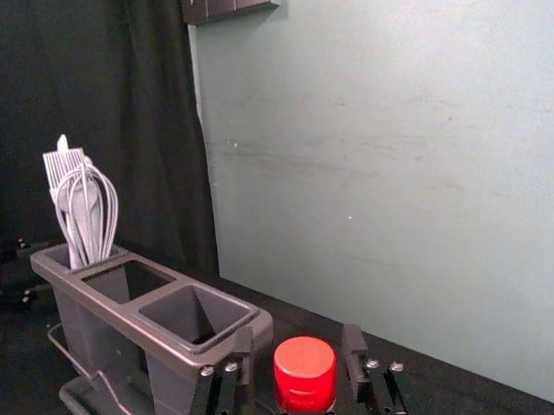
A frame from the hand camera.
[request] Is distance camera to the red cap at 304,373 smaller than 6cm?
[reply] no
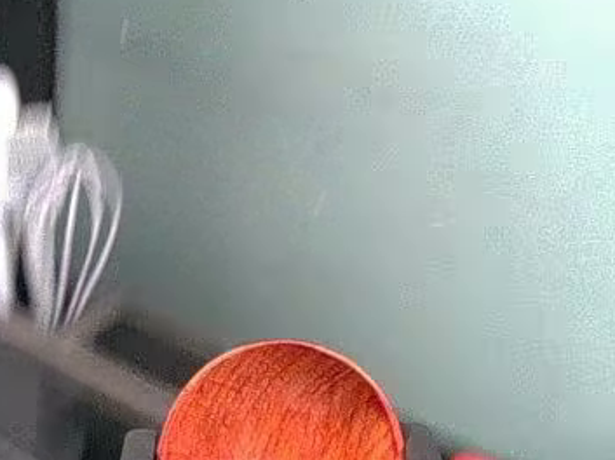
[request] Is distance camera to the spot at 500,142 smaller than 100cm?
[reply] yes
